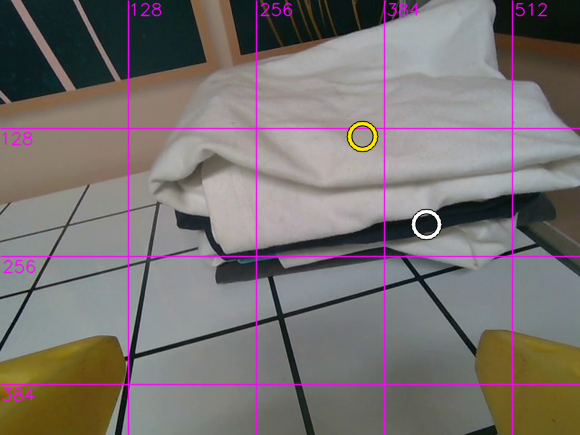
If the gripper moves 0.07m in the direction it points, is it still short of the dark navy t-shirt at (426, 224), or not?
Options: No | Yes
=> Yes
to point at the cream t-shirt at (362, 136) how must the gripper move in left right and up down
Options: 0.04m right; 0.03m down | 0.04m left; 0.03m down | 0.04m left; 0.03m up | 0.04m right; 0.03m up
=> 0.04m right; 0.03m up
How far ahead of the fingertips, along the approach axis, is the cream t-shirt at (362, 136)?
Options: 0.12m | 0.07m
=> 0.12m
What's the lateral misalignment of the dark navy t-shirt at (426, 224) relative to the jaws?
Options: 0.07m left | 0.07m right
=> 0.07m right
